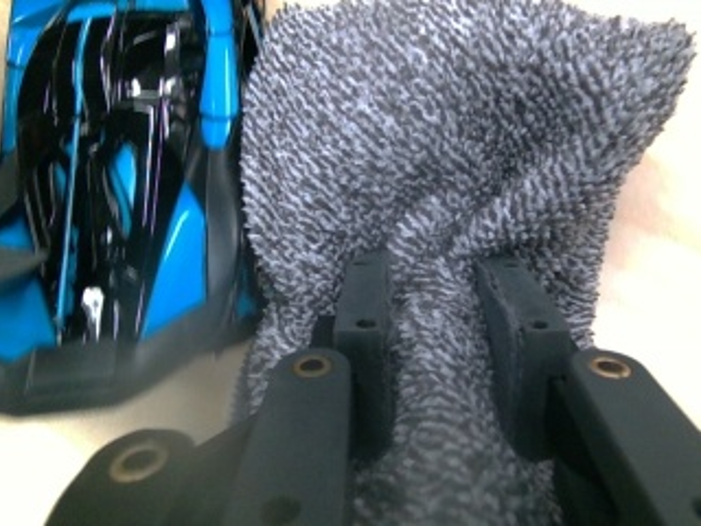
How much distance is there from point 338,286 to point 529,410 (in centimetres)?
4.1

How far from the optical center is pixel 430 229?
93 millimetres

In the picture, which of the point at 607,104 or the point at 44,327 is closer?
the point at 607,104

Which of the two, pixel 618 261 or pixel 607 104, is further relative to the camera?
pixel 618 261

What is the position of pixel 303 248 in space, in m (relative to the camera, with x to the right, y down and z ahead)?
(-0.009, -0.003, 0.094)

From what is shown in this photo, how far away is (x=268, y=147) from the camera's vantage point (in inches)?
3.73

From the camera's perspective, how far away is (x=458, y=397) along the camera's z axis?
0.079m

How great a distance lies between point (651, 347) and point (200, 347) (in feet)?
0.334

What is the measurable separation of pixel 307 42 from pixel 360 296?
0.170ft

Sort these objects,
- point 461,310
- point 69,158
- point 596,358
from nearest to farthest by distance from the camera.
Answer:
point 596,358
point 461,310
point 69,158

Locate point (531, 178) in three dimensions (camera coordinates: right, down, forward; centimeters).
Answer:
(3.3, -1.5, 8.4)

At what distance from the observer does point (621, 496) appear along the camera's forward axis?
48 millimetres

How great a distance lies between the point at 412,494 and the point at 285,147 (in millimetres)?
65

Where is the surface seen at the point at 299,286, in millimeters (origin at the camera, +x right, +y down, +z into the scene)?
(-10, 5, 95)

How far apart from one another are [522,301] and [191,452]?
0.054 m

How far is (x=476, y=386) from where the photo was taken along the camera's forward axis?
8.0cm

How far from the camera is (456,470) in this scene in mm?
71

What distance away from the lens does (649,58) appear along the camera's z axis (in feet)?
0.242

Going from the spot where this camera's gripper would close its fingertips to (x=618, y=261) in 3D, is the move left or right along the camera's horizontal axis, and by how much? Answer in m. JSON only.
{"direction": "right", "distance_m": 0.050}

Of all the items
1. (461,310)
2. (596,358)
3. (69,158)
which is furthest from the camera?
(69,158)

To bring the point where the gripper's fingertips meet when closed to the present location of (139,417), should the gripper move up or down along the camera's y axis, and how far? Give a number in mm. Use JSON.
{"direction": "down", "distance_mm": 32}

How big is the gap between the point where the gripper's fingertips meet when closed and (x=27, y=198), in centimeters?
9.3

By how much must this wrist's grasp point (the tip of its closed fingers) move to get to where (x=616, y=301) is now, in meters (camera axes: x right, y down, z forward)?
(0.048, 0.003, 0.001)

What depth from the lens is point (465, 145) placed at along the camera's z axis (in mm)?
87

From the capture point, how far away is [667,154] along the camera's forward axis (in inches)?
4.77

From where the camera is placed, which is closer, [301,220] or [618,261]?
[301,220]

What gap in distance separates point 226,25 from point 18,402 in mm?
97
